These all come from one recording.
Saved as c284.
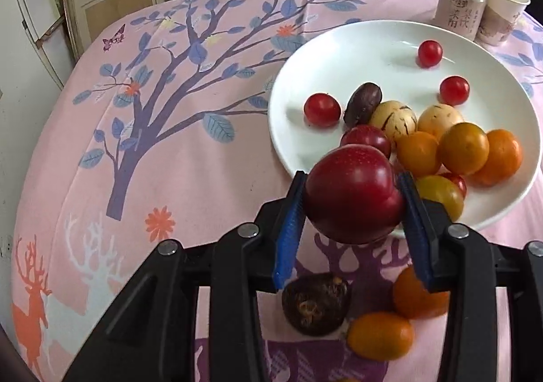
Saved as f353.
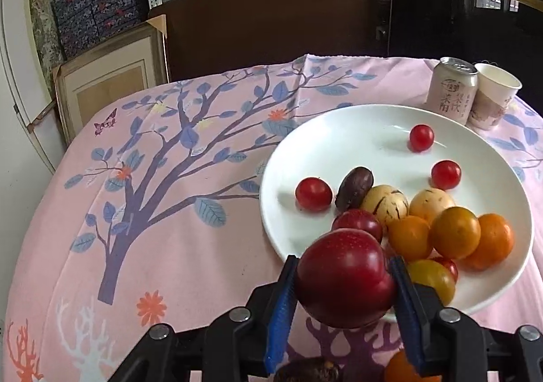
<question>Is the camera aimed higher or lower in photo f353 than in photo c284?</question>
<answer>Higher</answer>
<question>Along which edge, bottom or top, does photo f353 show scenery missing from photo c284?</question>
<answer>Top</answer>
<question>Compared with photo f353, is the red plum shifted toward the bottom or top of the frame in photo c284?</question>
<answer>Top</answer>
